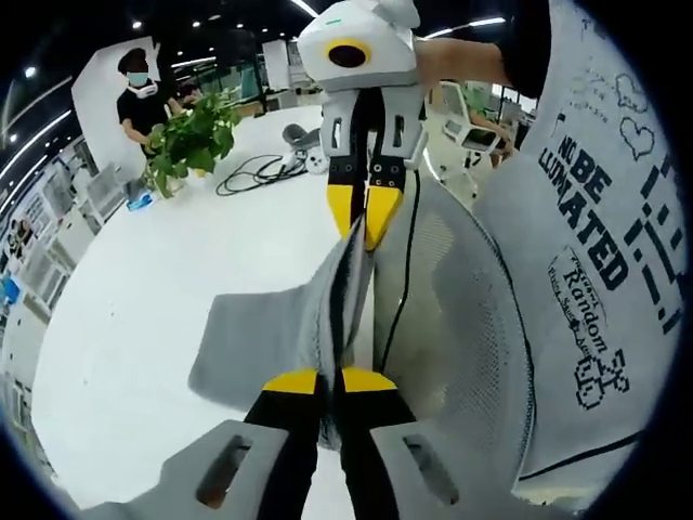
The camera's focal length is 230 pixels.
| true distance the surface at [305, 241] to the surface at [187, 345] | 29.7 cm |
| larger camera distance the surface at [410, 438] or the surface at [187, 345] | The surface at [187, 345] |
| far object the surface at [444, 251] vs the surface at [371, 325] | The surface at [371, 325] |
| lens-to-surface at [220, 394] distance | 25.6 cm |
